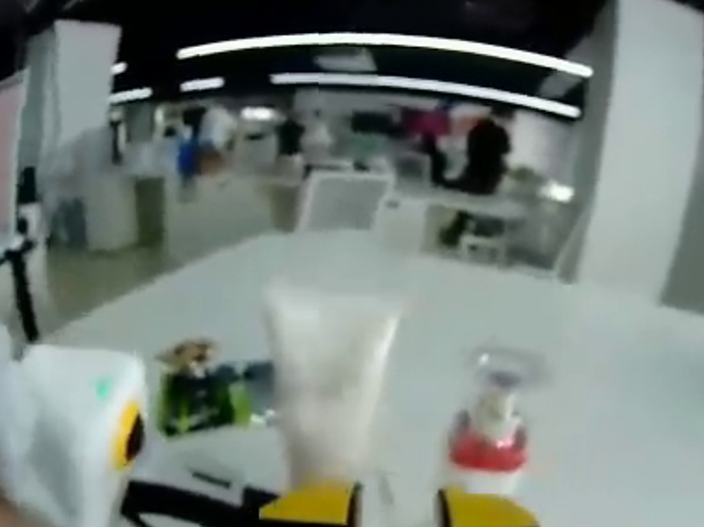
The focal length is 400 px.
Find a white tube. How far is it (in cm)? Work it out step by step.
Location: (326, 397)
Opposite edges: (274, 385), (384, 385)
Apparent size = 384 − 274 = 110 px
True size ≈ 5.4 cm
Depth = focal length × true size ÷ apparent size = 400 × 5.4 ÷ 110 = 19.6 cm
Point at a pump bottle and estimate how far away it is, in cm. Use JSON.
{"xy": [490, 431], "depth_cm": 17.6}
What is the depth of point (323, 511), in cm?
8.9
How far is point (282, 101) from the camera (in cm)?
371.9
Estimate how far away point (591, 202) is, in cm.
239.9
